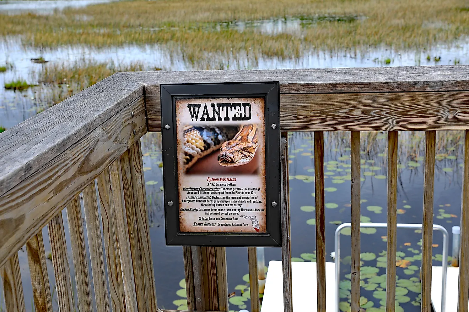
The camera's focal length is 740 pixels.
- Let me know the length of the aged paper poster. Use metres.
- Approximately 0.28 meters.
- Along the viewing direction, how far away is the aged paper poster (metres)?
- Somewhere near 1.56 meters.
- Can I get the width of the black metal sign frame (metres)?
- My estimate is 0.24 meters.
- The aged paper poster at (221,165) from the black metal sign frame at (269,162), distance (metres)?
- Looks like 0.10 meters.
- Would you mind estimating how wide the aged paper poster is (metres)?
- Just about 0.18 meters.
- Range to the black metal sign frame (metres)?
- About 1.55 meters.
